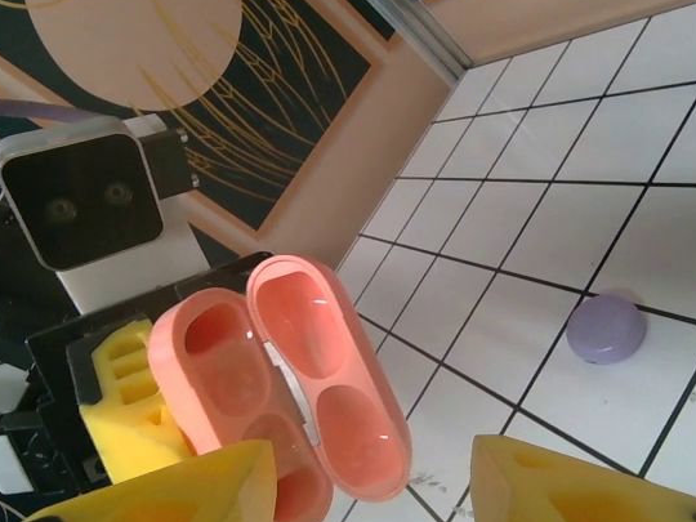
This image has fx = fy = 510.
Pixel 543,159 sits 0.506m from the camera.
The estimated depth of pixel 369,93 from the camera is 0.788m.
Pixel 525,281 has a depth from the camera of 0.433m.
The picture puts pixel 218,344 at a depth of 0.123m.
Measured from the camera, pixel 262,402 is 0.118m away.
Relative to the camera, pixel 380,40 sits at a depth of 0.782m.
